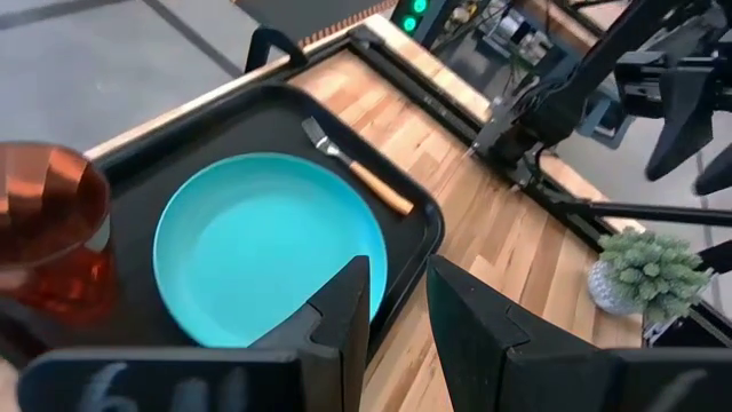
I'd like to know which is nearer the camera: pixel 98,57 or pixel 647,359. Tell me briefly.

Of the two, pixel 98,57 and pixel 647,359, the one nearest the camera is pixel 647,359.

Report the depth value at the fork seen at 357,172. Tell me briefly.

The depth of the fork seen at 357,172 is 554 millimetres.

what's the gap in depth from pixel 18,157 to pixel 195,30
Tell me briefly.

Relative to pixel 18,157, pixel 195,30 is further back by 1552 millimetres.

